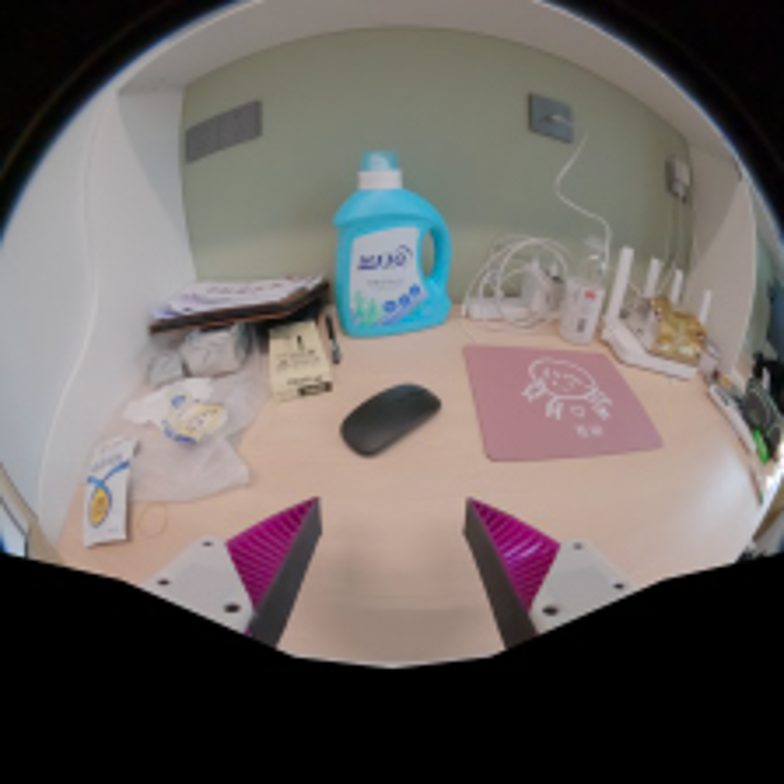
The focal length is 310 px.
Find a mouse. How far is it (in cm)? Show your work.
Position in the image: (383, 421)
Edge pixels: (377, 398), (402, 436)
Span in pixels = sqrt((402 - 377)**2 + (436 - 398)**2) = 45 px
True span ~ 4.7 cm
Distance = focal length * true span / span in pixels = 310 * 4.7 / 45 = 32.4 cm
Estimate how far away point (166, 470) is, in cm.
25.1
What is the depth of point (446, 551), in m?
0.211
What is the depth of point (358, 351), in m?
0.435
